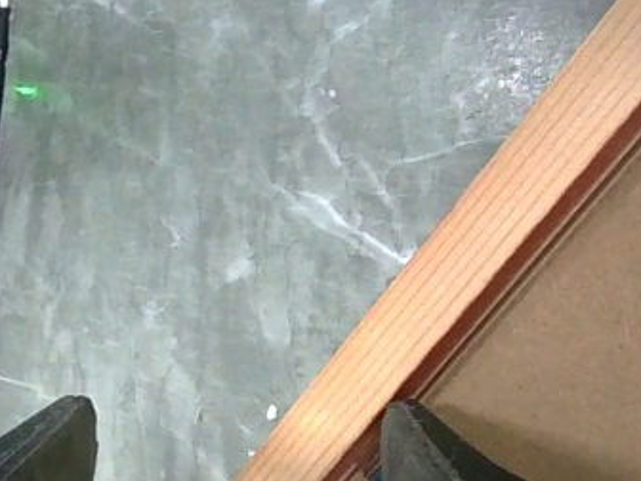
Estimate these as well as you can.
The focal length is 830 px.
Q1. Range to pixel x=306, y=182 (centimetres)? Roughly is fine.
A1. 19 cm

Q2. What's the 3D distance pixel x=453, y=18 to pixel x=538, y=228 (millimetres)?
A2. 55 mm

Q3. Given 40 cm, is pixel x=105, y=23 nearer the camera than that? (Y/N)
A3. Y

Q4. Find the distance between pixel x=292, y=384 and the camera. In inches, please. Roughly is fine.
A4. 7 in

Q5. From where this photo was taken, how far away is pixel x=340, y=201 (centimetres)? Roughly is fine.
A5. 18 cm

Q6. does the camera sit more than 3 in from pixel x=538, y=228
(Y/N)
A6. Y

